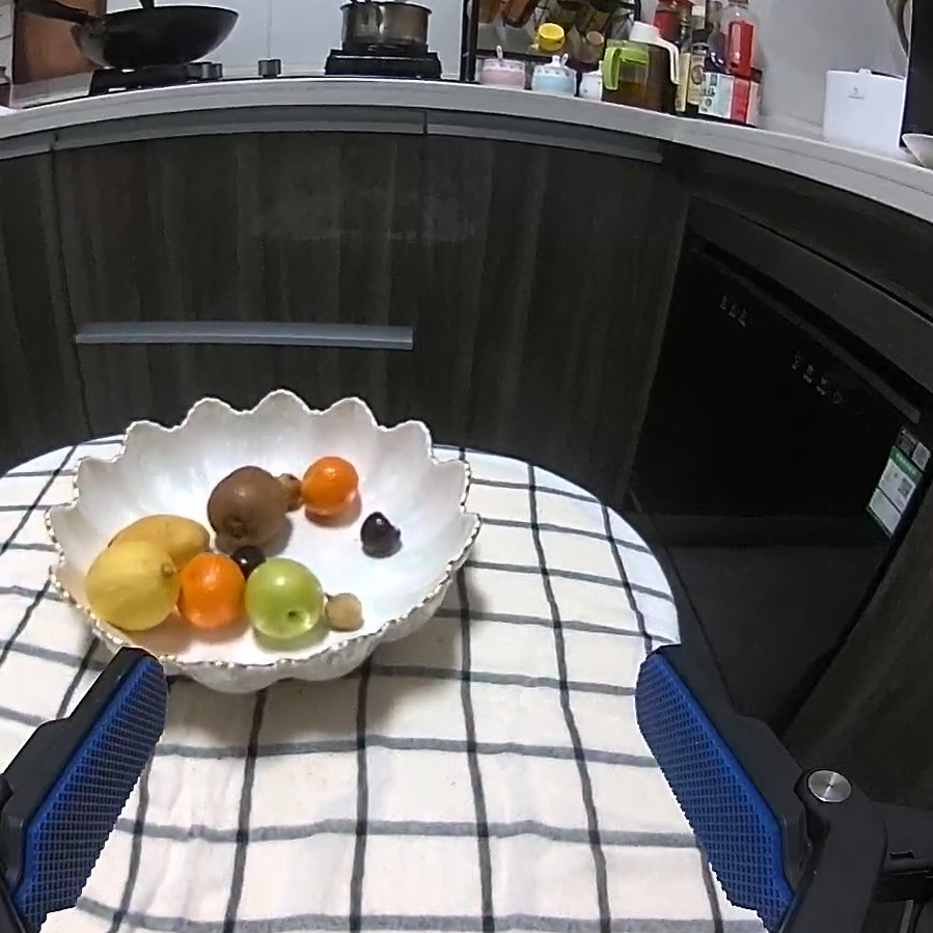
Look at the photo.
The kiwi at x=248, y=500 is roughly 5.8 cm across.
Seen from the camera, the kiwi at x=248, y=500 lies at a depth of 43.1 cm.
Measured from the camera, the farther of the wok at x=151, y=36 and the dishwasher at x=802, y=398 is the wok.
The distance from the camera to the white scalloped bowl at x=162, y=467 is 48.4 cm.
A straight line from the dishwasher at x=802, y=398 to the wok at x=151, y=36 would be 114.7 cm long.
